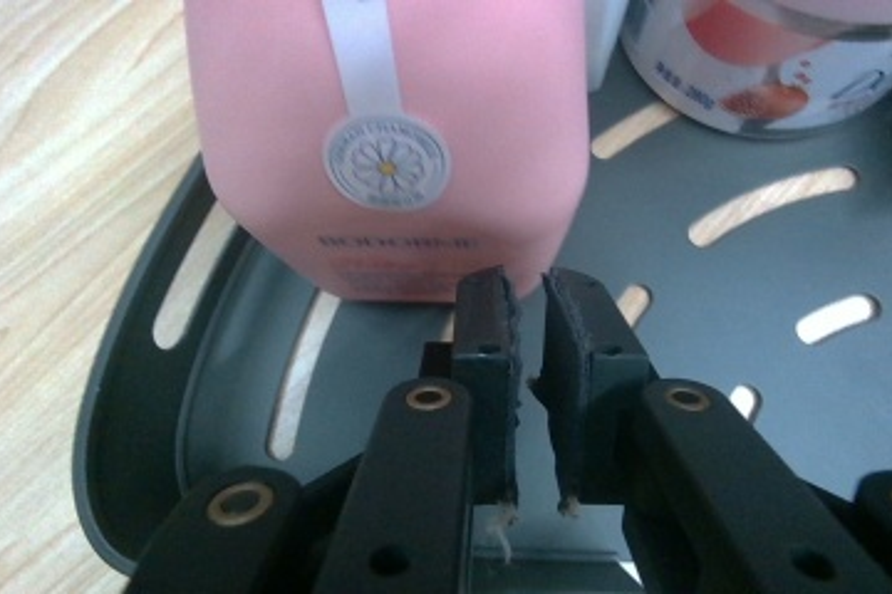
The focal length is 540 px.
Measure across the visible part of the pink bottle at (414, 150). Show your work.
Physical size: about 7.1 cm
Opposite edges: (204, 150), (585, 150)
Size in the image = 585 - 204 = 381 px
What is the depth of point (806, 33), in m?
0.124
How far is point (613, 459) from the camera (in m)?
0.082
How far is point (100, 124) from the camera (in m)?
0.180
